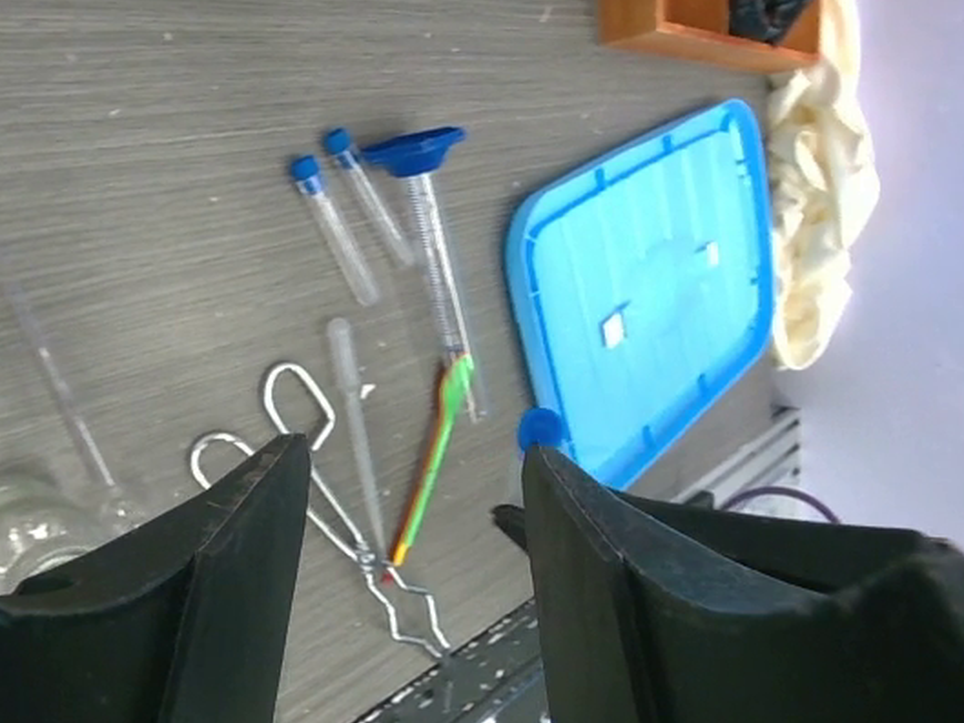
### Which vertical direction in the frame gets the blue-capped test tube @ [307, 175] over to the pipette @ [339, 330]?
down

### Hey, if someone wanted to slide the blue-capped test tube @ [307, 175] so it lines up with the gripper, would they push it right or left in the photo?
right

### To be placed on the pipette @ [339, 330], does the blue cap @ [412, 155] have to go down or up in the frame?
down

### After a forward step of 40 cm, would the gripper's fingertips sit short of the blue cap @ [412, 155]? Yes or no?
no

